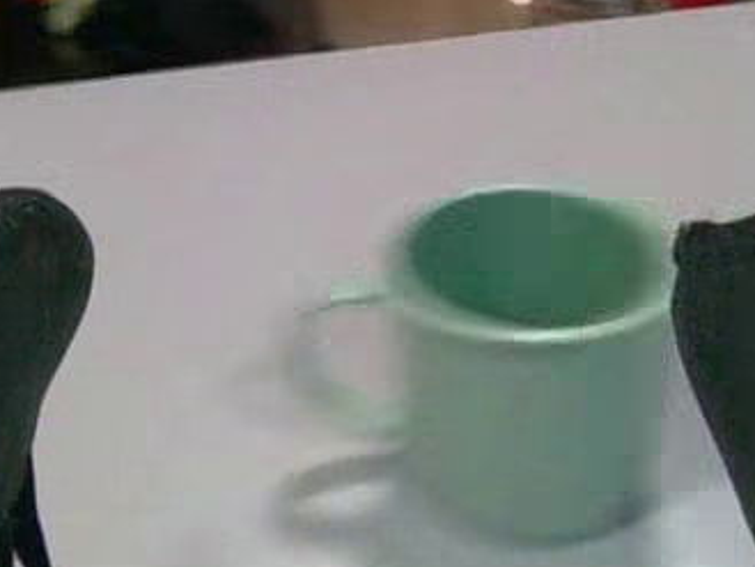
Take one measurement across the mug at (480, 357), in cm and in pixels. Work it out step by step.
Real span ~ 10.4 cm
Edges: (456, 509), (509, 188)
Apparent span = sqrt((509 - 456)**2 + (509 - 188)**2) = 325 px
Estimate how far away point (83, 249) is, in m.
0.099
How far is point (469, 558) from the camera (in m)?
0.268
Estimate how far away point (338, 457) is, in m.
0.304
